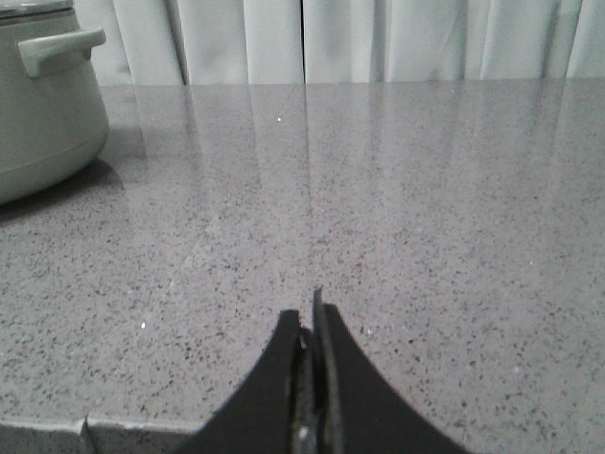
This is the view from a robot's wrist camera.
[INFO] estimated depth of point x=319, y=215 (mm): 345
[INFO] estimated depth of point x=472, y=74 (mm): 712
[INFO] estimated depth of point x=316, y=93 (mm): 682
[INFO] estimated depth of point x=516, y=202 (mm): 351
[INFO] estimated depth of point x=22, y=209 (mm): 376
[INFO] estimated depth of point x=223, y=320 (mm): 246
